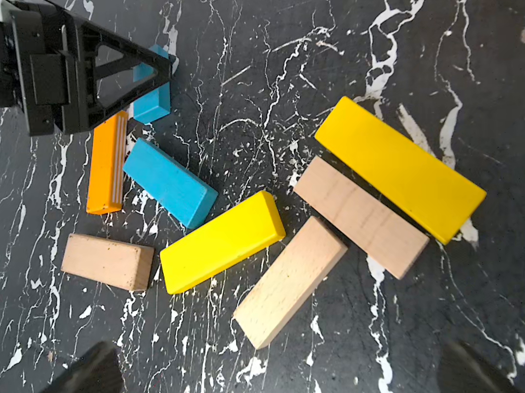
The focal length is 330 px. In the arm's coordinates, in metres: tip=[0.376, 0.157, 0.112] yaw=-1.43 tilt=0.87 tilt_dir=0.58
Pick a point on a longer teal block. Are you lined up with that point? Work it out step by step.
Longer teal block: pixel (169, 182)
Where the gripper would land if it went straight down: (364, 321)
Offset right in the image ≈ -0.137 m
Offset up in the image ≈ 0.085 m
Image right, in the arm's axes = (cos(yaw), sin(yaw)) = (cos(-1.43), sin(-1.43)) = (0.140, -0.990)
Image up, in the arm's axes = (-sin(yaw), cos(yaw)) = (0.990, 0.140)
Move = offset right * image right + offset up * image up = -0.137 * (0.140, -0.990) + 0.085 * (0.990, 0.140) = (0.065, 0.148) m
Goal = tip + move = (0.376, 0.157) + (0.065, 0.148) = (0.441, 0.305) m
Length of the move = sqrt(0.065^2 + 0.148^2) = 0.162 m
Lined up (within 0.02 m)? 0.162 >= 0.02, so no
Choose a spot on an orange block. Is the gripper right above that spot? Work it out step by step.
Orange block: pixel (107, 164)
Where the gripper would land if it went straight down: (364, 321)
Offset right in the image ≈ -0.212 m
Offset up in the image ≈ 0.108 m
Image right, in the arm's axes = (cos(yaw), sin(yaw)) = (cos(-1.43), sin(-1.43)) = (0.140, -0.990)
Image up, in the arm's axes = (-sin(yaw), cos(yaw)) = (0.990, 0.140)
Move = offset right * image right + offset up * image up = -0.212 * (0.140, -0.990) + 0.108 * (0.990, 0.140) = (0.077, 0.225) m
Goal = tip + move = (0.376, 0.157) + (0.077, 0.225) = (0.453, 0.382) m
Length of the move = sqrt(0.077^2 + 0.225^2) = 0.238 m
Lined up (within 0.02 m)? 0.238 >= 0.02, so no
